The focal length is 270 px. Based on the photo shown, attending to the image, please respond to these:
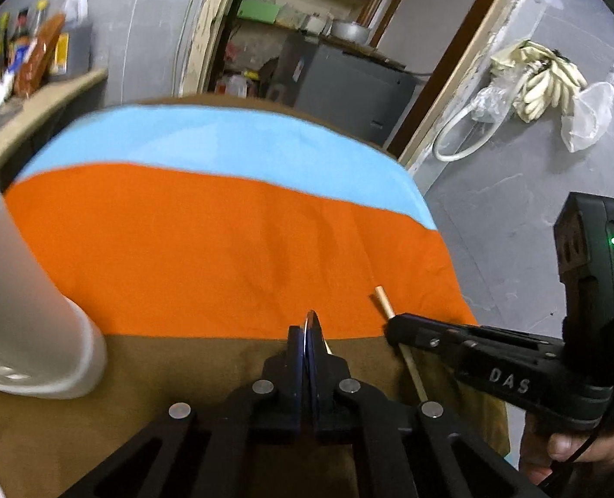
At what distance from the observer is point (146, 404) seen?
0.339 ft

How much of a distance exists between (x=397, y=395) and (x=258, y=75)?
1.714 m

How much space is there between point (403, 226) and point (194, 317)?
244 mm

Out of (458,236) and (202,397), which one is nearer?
(202,397)

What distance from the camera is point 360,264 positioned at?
0.226 m

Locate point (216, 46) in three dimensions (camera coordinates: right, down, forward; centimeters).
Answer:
(-23.3, -53.9, 52.5)

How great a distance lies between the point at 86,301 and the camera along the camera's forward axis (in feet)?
0.399

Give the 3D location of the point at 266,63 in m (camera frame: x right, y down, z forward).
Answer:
(-0.232, -1.101, 1.286)

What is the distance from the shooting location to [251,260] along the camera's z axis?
0.187 metres

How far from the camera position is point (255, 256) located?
19.1cm

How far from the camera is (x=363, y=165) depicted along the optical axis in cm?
35.0

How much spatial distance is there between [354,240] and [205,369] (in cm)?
17.0

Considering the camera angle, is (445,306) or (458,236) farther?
(458,236)

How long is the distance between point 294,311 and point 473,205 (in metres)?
0.763

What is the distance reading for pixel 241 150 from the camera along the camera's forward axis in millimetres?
265

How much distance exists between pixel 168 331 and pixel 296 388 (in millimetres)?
95

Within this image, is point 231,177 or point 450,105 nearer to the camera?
point 231,177

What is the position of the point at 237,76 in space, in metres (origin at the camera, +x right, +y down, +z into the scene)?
(-0.404, -1.030, 1.304)

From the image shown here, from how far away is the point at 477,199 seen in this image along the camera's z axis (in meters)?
0.688

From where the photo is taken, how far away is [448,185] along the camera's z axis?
0.802 metres

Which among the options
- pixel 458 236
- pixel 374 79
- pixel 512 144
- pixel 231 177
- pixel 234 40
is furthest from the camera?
pixel 234 40

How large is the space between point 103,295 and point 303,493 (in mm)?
164

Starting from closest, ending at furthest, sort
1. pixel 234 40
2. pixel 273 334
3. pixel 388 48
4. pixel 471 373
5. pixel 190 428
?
pixel 190 428 → pixel 471 373 → pixel 273 334 → pixel 388 48 → pixel 234 40
